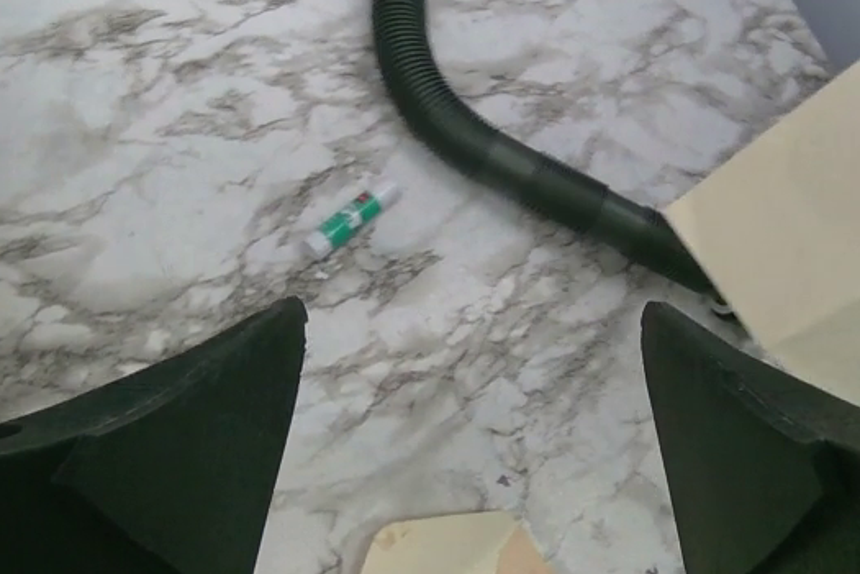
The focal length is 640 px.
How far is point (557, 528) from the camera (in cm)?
46.5
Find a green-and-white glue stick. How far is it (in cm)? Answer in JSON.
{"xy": [371, 202], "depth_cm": 47.4}
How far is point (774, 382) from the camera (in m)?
0.095
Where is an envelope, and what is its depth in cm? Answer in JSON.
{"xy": [854, 235], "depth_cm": 24.2}
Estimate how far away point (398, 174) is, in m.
0.510
